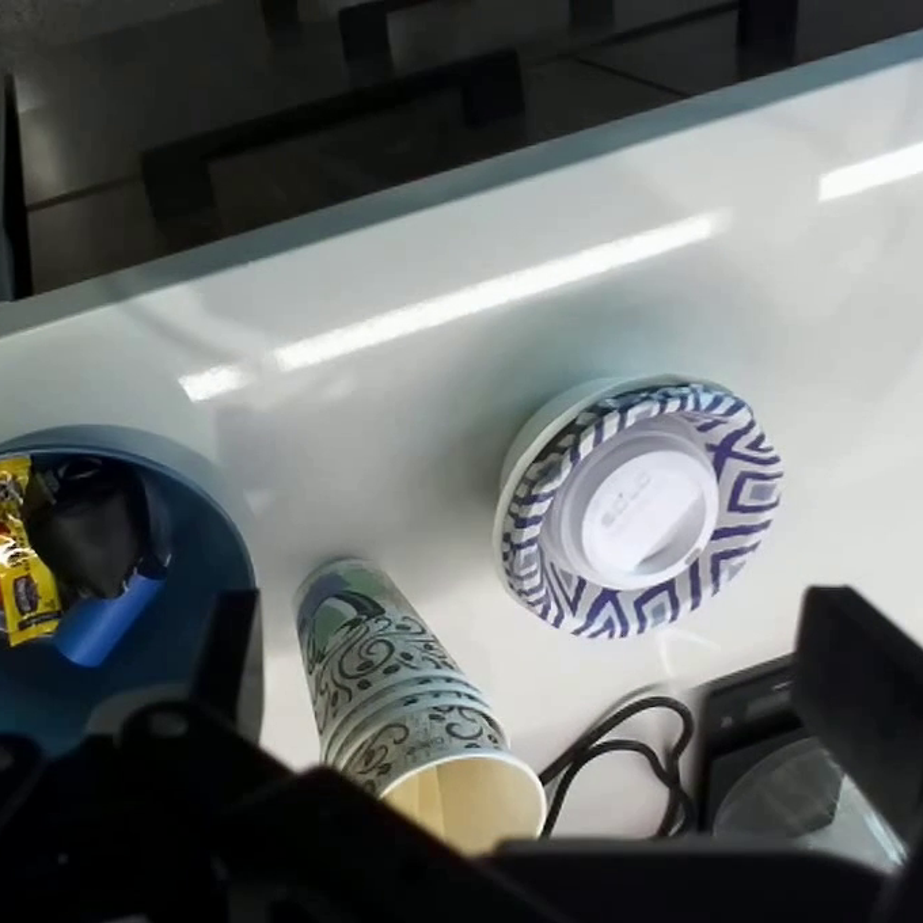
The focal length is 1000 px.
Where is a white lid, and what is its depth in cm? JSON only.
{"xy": [639, 500], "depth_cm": 50.1}
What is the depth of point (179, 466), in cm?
49.4
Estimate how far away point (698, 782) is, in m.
0.777
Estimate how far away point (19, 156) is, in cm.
70.8
